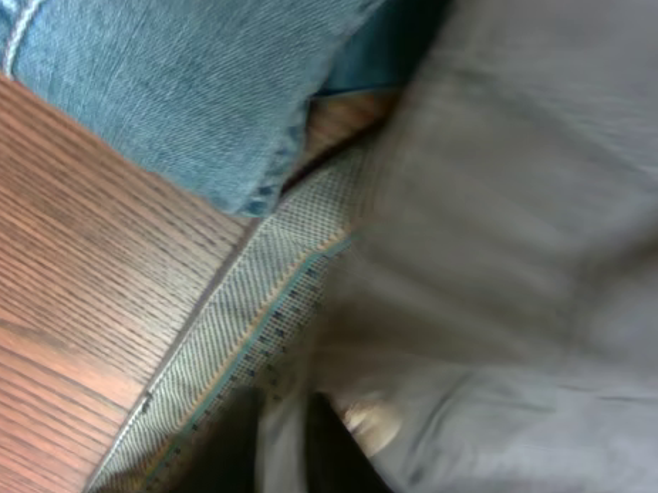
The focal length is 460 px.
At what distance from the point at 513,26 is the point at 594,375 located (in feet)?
0.427

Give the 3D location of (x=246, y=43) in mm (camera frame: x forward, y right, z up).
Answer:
(90, -16, 40)

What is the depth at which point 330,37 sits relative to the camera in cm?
9.0

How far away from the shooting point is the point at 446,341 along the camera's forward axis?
17.5 cm

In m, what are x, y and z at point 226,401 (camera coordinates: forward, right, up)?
(0.180, -0.041, -0.061)

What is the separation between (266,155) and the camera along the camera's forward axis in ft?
0.335

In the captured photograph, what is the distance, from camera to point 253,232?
6.08 inches

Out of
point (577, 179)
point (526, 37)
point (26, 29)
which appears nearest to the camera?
point (26, 29)

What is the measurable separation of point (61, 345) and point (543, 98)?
0.628 ft

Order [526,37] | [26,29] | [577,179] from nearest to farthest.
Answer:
[26,29], [526,37], [577,179]

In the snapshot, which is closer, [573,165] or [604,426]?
[573,165]

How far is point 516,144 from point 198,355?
13.3 cm

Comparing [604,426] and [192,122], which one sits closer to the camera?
[192,122]

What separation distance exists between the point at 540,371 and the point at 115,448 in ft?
0.579

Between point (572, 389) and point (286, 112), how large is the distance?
6.25 inches

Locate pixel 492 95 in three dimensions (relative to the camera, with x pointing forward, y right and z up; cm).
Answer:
(14.3, 4.8, 4.5)

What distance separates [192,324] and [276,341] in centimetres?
3.2

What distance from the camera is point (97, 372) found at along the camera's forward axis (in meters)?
0.177

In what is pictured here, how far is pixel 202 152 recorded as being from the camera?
103 mm

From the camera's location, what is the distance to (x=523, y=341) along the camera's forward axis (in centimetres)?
17.8

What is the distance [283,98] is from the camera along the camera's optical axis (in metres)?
0.094

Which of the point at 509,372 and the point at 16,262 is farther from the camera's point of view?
the point at 509,372

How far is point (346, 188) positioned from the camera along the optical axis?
15.0 centimetres
